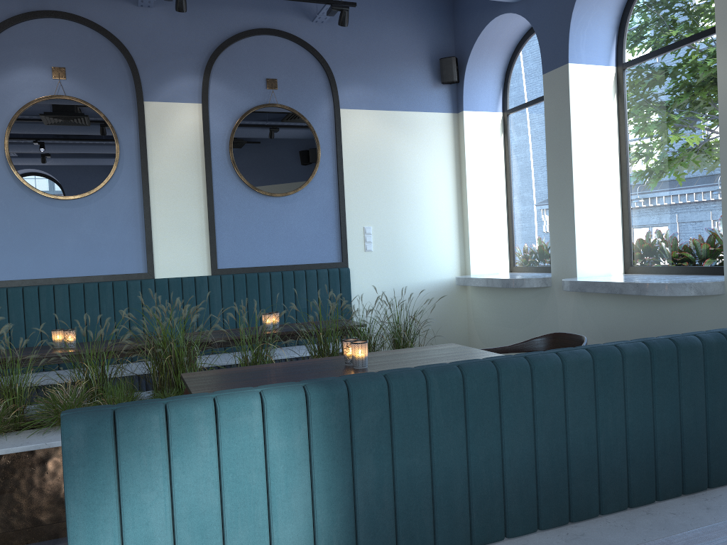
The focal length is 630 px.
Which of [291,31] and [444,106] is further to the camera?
[444,106]

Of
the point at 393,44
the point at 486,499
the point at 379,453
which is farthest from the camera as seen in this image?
the point at 393,44

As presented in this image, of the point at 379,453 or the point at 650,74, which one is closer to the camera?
the point at 379,453

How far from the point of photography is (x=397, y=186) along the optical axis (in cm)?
629

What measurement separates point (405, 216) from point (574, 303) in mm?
1977

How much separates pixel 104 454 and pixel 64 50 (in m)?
4.81

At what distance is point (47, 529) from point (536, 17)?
5.00m

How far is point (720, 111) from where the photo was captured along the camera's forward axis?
3.72 metres

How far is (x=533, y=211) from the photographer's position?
6248 millimetres

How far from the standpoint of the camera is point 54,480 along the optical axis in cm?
295

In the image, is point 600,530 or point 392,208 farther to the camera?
point 392,208

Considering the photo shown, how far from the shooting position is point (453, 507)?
1.69 metres

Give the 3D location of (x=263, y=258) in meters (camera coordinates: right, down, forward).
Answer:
(-0.92, -0.13, 5.81)

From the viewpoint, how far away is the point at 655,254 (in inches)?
191

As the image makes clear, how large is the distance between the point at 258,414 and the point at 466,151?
5352 millimetres

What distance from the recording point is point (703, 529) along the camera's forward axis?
1102 mm

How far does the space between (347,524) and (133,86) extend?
481 centimetres

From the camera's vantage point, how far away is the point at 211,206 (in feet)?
18.4

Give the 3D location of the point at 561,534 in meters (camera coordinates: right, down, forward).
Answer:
(0.56, 0.74, 1.77)

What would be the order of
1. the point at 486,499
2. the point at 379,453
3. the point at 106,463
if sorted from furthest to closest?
1. the point at 486,499
2. the point at 379,453
3. the point at 106,463

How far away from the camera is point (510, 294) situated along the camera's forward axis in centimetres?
583

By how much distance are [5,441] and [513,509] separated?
244 cm

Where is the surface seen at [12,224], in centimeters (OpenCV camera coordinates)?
(-282, -39, 506)
